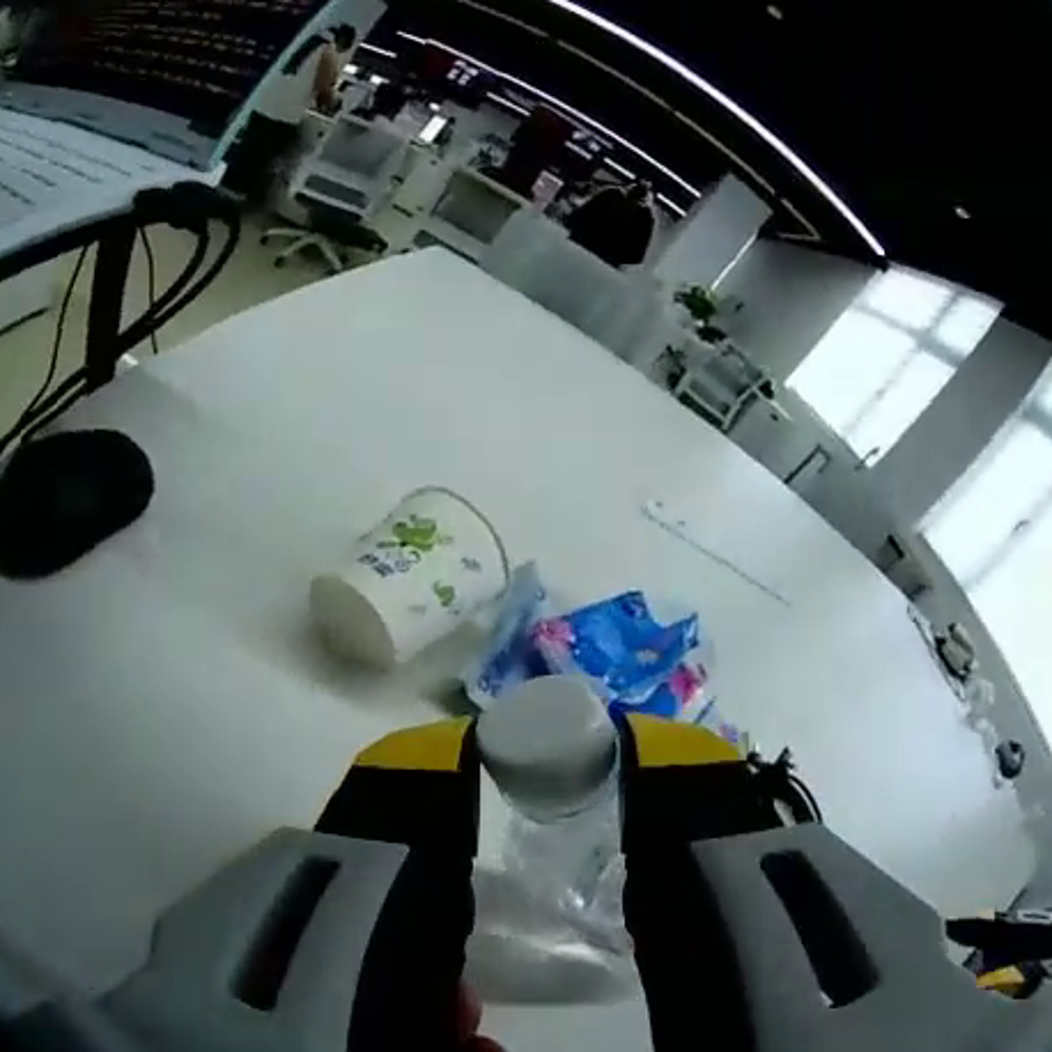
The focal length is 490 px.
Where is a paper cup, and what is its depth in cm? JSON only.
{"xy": [403, 577], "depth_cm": 19.3}
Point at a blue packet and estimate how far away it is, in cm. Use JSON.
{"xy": [609, 651], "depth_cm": 27.9}
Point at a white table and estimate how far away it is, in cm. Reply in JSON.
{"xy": [214, 720], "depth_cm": 14.7}
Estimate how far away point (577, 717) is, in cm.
9.9
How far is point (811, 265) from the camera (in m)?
4.578
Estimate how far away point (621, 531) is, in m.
0.458
